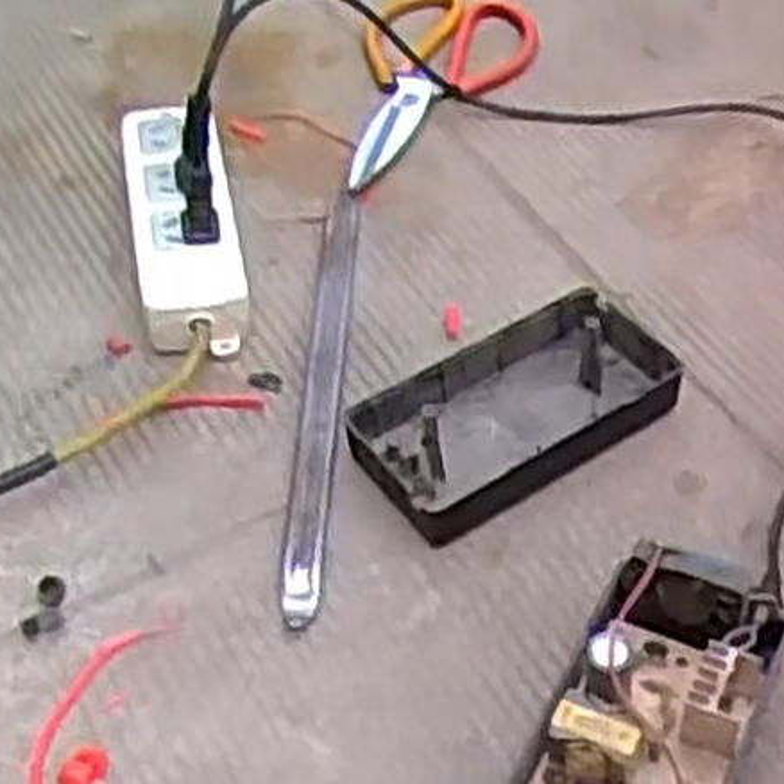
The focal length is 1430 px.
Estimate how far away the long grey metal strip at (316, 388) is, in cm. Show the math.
Opposite edges: (344, 190), (297, 630)
Physical size ≈ 22.0 cm
Size in pixels = √((344 − 297)² + (630 − 190)²) = 443 px
Distance = focal length × physical size ÷ size in pixels = 1430 × 22.0 ÷ 443 = 71.0 cm
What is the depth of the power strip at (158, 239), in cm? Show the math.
Opposite edges: (177, 106), (213, 357)
Physical size ≈ 13.6 cm
Size in pixels = √((213 − 177)² + (357 − 106)²) = 254 px
Distance = focal length × physical size ÷ size in pixels = 1430 × 13.6 ÷ 254 = 76.6 cm
